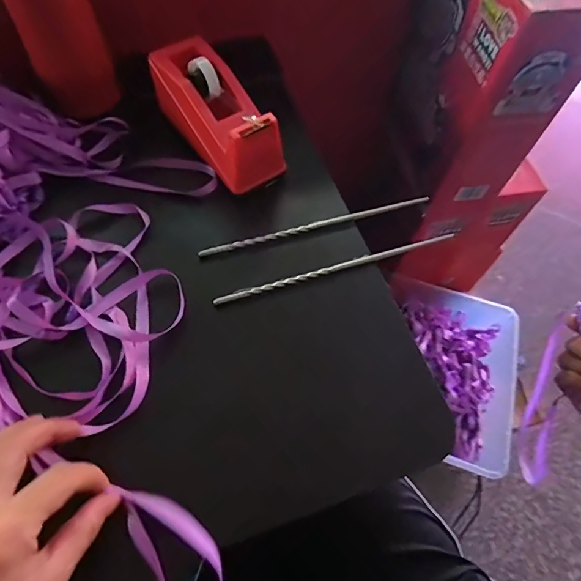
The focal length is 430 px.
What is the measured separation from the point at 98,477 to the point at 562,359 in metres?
0.443

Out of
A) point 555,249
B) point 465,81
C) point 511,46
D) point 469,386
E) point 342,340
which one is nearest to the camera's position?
point 342,340

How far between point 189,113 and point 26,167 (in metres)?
0.162

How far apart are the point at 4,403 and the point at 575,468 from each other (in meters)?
1.232

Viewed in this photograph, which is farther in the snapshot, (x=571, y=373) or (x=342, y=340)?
(x=571, y=373)

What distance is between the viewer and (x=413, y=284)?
781mm

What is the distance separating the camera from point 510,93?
1.478 feet

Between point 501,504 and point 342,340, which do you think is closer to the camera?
point 342,340

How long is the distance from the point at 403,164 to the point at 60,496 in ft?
1.980

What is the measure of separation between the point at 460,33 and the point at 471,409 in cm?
56.3

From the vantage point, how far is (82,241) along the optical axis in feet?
1.199

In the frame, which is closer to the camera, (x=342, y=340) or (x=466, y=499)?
(x=342, y=340)

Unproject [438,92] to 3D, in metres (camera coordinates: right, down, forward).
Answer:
(0.188, -0.251, 0.540)

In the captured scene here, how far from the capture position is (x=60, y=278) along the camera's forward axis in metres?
0.348

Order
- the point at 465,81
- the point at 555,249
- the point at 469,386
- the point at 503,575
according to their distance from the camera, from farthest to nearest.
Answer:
1. the point at 555,249
2. the point at 503,575
3. the point at 469,386
4. the point at 465,81

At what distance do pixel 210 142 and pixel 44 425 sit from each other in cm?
26.5

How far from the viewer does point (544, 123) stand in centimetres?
50.3

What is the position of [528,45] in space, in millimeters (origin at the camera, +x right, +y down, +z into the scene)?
(228, -234, 408)

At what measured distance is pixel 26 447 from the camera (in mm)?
250

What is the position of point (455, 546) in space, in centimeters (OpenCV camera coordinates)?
(18.5, 28.6, 47.6)

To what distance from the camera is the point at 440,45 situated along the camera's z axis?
52.7 centimetres

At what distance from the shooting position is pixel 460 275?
0.913 meters

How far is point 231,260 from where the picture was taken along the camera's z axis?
374 mm
